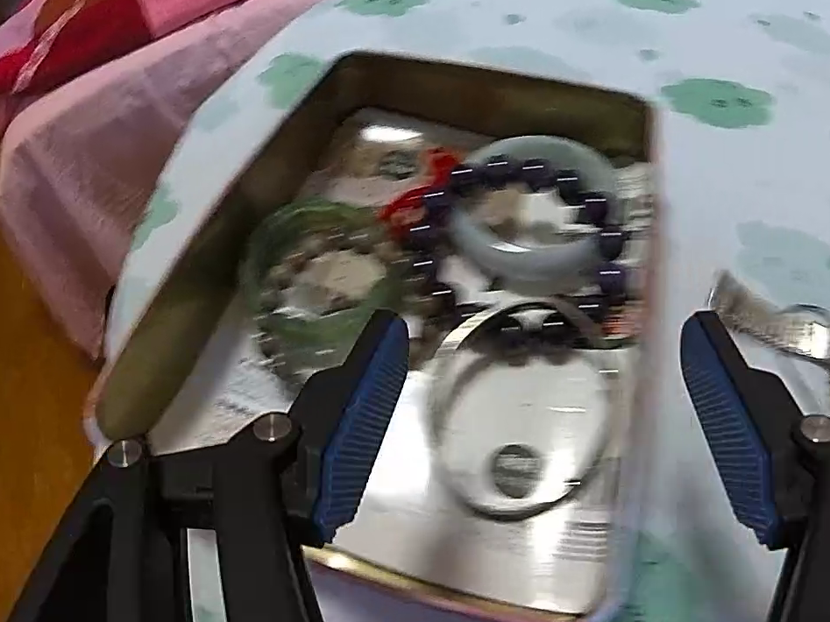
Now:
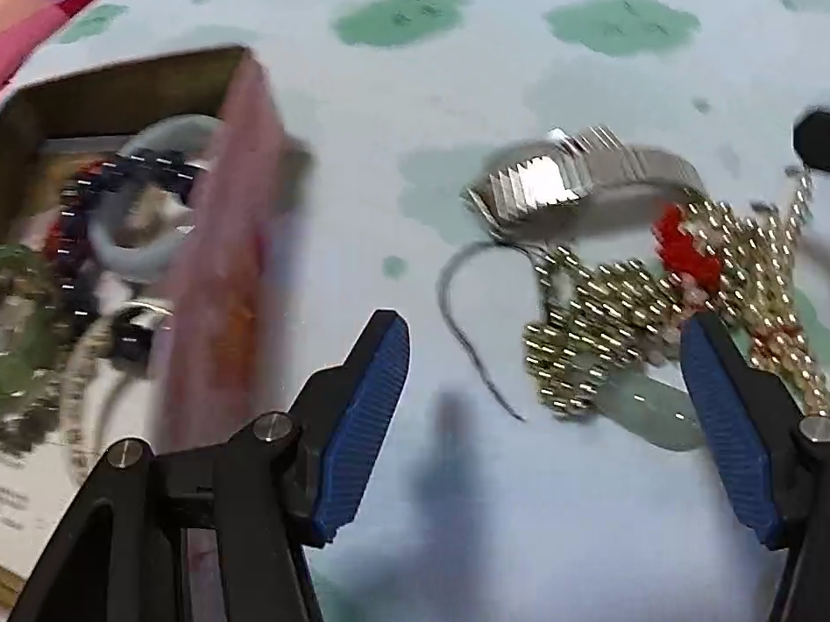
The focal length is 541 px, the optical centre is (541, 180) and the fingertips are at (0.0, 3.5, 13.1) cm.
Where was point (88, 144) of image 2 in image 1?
[411, 124]
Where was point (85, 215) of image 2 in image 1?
[452, 200]
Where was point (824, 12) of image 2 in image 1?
out of view
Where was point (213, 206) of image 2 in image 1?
[651, 236]
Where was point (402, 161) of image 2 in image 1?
[741, 230]
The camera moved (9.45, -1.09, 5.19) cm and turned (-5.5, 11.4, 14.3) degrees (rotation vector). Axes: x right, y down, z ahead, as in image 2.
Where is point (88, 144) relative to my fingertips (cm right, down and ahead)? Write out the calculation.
Match in image 1: (411, 124)
Lens distortion: too large to triangulate
Depth ≈ 18.6 cm
Right of the camera ≈ -21.2 cm
Down from the camera ≈ -1.7 cm
From the fingertips = (right, down, depth) - fingertips = (-21.2, -1.7, 18.6) - (0.0, 3.5, 13.1) = (-21.2, -5.2, 5.5) cm
Between the fingers? no
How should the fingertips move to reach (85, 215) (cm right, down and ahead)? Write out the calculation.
Match in image 1: (452, 200)
Lens distortion: too large to triangulate
Depth ≈ 14.7 cm
Right of the camera ≈ -17.0 cm
Down from the camera ≈ 1.3 cm
From the fingertips = (right, down, depth) - fingertips = (-17.0, 1.3, 14.7) - (0.0, 3.5, 13.1) = (-17.0, -2.2, 1.6) cm
Between the fingers? no
